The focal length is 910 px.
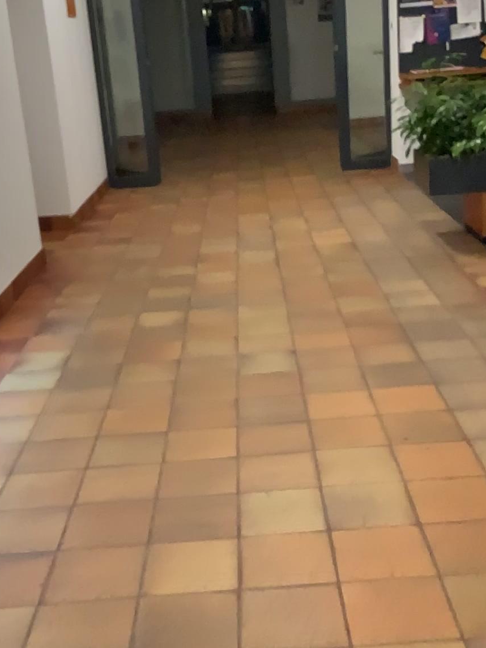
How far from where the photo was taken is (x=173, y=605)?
2.25 metres

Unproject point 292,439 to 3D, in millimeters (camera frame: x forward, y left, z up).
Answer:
(3080, -168, -389)

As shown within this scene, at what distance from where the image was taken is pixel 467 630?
2.07m

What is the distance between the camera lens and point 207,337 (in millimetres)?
4139

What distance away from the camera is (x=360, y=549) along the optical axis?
2.41 m

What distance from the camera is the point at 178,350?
13.1 ft

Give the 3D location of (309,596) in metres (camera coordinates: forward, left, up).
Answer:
(2.24, -0.16, -0.66)

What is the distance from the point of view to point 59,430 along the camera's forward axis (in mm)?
3283

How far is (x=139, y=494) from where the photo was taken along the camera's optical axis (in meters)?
2.79

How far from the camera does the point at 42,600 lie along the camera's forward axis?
2.30 metres

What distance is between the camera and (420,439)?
9.84 ft

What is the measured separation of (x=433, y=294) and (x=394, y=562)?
2.32 m

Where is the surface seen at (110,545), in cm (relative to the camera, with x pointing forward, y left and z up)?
(253, 37, -61)
